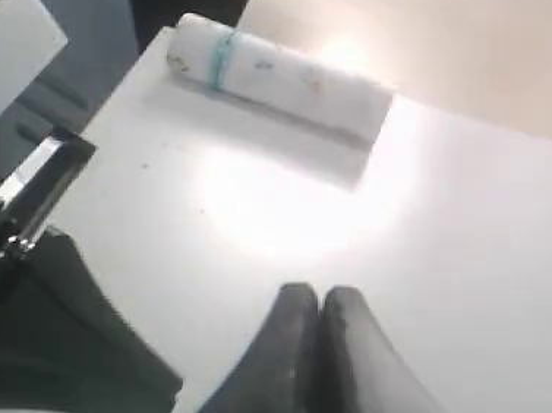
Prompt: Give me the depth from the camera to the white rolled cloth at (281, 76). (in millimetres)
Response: 755 mm

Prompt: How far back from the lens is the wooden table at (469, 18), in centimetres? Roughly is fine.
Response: 129 cm

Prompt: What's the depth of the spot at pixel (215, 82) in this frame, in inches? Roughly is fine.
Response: 30 in

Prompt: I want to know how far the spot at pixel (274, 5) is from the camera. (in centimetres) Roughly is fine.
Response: 106 cm

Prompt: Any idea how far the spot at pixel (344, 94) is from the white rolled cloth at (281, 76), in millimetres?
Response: 69 mm

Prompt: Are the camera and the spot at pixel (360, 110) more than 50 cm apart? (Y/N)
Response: Y

